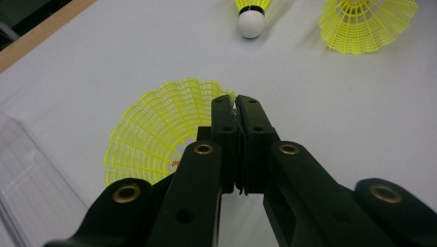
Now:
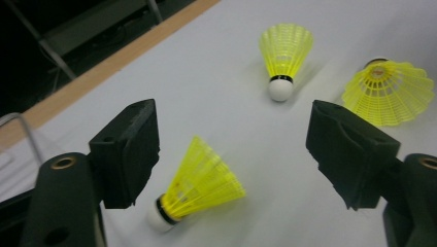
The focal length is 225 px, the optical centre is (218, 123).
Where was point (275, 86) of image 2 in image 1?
[245, 19]
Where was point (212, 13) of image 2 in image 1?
out of view
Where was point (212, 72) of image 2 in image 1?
[176, 15]
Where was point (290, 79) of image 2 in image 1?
[261, 10]
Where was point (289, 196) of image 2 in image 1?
hidden
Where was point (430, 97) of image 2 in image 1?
[413, 11]
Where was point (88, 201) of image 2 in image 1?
on the gripper
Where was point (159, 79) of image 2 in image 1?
[115, 28]
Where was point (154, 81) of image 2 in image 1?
[109, 31]
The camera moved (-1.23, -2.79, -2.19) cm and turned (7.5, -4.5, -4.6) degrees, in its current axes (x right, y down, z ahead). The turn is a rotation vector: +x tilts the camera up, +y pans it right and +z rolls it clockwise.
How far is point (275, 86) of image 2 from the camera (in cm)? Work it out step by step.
Match in image 1: (245, 19)
Lens distortion: small
Without the rotation = (245, 19) rotated by (-7.5, 4.5, 4.6) degrees = (268, 55)
Disparity in y = 55 - 86 = -31 px
Pixels from centre = 55 - 123 = -68 px
Depth = (focal length · move down - pixels from centre · move ahead) / disparity = (225 · (-2.79) - (-68) · (-2.19)) / (-31) = (-627.75 - 148.92) / (-31) = -776.67 / (-31) = 25.1 cm
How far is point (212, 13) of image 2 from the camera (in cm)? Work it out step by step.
Match in image 1: out of view, so can't triangulate
Estimated depth ≈ 43.3 cm
